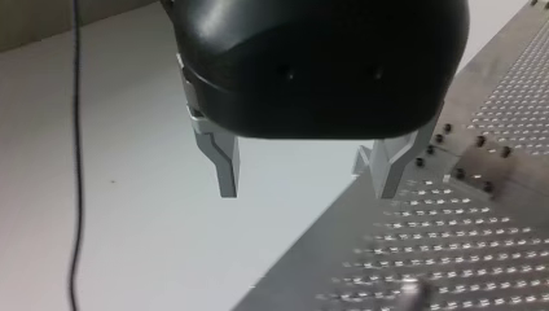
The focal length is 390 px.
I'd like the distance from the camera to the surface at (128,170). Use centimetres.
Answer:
134.6 centimetres
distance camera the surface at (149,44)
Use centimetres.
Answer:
206.4 centimetres
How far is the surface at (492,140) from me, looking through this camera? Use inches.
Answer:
19.4 inches
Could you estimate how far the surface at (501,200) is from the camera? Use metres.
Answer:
0.415 metres
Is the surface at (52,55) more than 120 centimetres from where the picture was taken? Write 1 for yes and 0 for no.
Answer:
1
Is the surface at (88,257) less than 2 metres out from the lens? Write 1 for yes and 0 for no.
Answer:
1
